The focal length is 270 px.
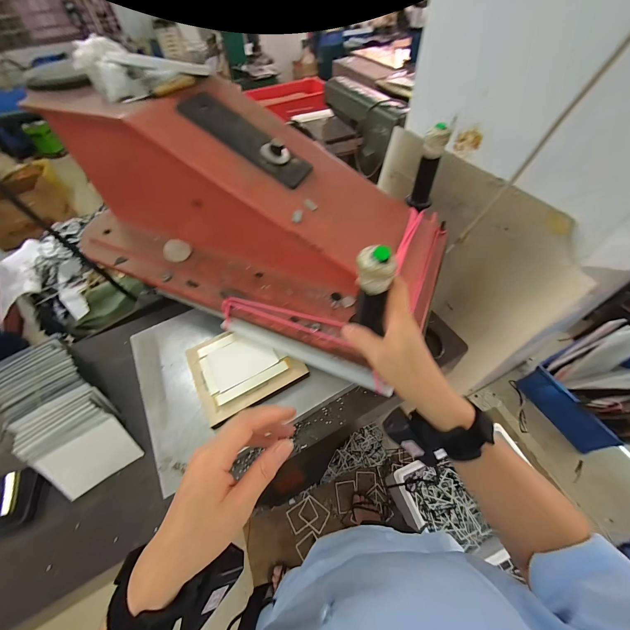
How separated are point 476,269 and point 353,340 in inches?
21.30

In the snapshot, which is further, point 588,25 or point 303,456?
point 303,456

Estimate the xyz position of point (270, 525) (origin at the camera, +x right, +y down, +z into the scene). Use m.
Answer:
(-0.176, 0.823, 1.068)

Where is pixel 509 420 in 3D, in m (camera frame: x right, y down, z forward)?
(0.971, 0.524, 1.360)

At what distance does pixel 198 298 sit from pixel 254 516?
3.392 feet

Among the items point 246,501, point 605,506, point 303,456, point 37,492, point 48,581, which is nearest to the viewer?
point 246,501

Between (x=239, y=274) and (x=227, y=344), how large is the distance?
0.13m

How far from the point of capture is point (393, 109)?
1.02 meters

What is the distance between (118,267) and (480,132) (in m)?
0.80

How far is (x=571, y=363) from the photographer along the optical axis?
1.23 meters

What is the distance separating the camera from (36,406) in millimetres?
413

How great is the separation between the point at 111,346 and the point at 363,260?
58.7 centimetres

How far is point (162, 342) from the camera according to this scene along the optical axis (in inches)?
21.10

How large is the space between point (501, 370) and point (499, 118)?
1.31 m

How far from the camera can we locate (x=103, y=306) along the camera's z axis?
978mm

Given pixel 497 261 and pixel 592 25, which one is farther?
pixel 497 261

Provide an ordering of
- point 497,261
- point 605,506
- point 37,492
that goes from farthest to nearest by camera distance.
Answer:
point 605,506 > point 497,261 > point 37,492

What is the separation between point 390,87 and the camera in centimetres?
215.3

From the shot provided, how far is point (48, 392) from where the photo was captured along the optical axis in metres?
0.43

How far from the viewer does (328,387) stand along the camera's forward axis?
1.531ft

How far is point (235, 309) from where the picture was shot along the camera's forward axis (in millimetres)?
463

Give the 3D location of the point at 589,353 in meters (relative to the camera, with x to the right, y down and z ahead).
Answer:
(1.198, 0.169, 1.192)

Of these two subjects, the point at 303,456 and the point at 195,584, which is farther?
the point at 303,456
